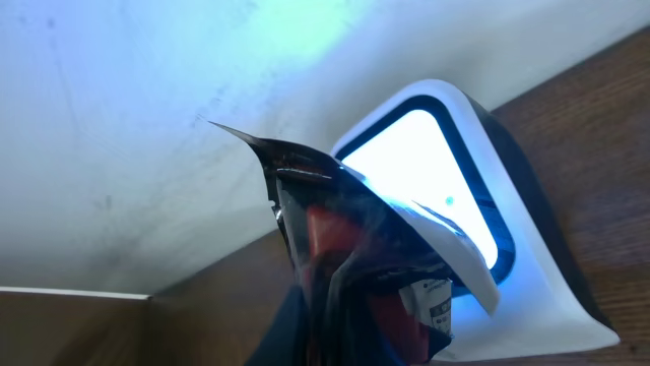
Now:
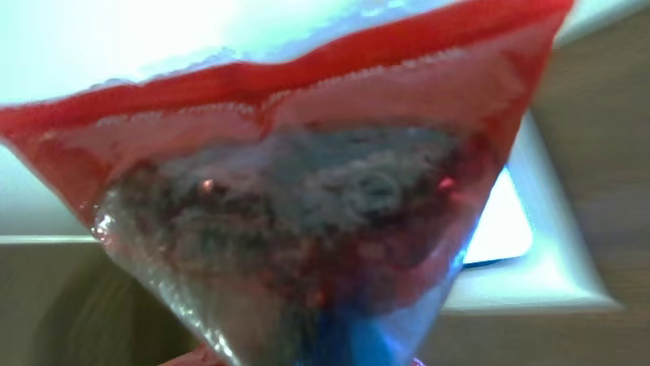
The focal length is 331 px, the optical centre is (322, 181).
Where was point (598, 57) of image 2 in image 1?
[571, 98]
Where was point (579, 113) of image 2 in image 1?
[559, 149]
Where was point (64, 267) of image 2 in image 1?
[69, 323]
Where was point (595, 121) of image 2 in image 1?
[575, 155]
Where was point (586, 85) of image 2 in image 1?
[563, 123]
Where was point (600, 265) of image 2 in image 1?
[600, 303]
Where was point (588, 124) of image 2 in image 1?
[569, 158]
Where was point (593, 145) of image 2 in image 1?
[577, 178]
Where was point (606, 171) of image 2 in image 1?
[593, 202]
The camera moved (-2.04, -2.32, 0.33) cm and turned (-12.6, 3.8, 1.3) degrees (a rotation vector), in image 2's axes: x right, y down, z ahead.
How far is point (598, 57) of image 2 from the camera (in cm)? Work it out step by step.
Same point in image 1: (571, 98)
Lens distortion: small
With the camera's turn undone = (571, 98) rotated by (12.6, -3.8, -1.3) degrees = (554, 15)
Disparity in x = 554 - 598 = -44 px
Pixels from centre = 554 - 322 = 232 px
Depth = (focal length * move right - pixels from centre * move ahead) / disparity = (331 * (-2.04) - 232 * 0.33) / (-44) = (-675.24 - 76.56) / (-44) = -751.8 / (-44) = 17.1 cm
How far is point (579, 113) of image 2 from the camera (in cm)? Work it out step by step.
Same point in image 1: (559, 149)
Lens distortion: small
With the camera's turn undone = (559, 149) rotated by (12.6, -3.8, -1.3) degrees = (536, 71)
Disparity in x = 536 - 579 = -43 px
Pixels from centre = 536 - 322 = 214 px
Depth = (focal length * move right - pixels from centre * move ahead) / disparity = (331 * (-2.04) - 214 * 0.33) / (-43) = (-675.24 - 70.62) / (-43) = -745.86 / (-43) = 17.3 cm
